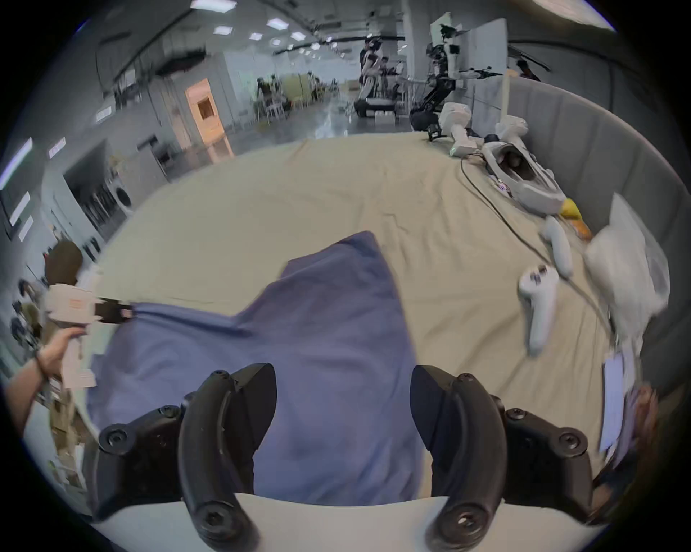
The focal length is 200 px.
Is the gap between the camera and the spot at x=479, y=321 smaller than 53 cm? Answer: yes
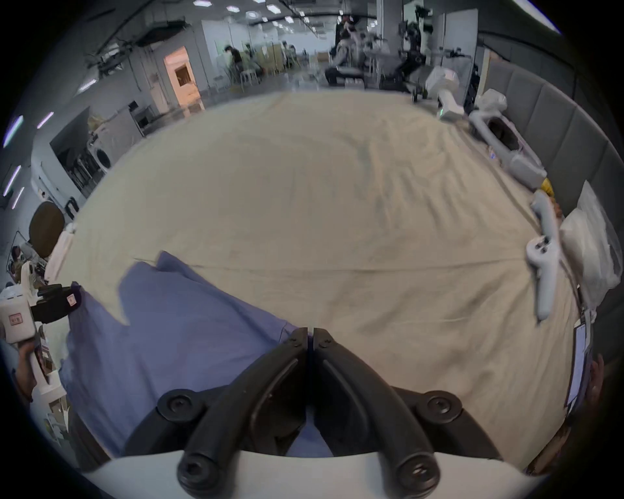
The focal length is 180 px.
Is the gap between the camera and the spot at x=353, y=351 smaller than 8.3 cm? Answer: no
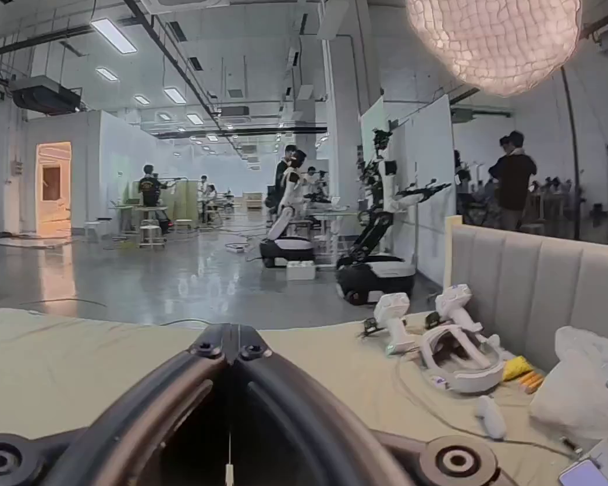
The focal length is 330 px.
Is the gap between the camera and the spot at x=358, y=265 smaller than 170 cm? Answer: no
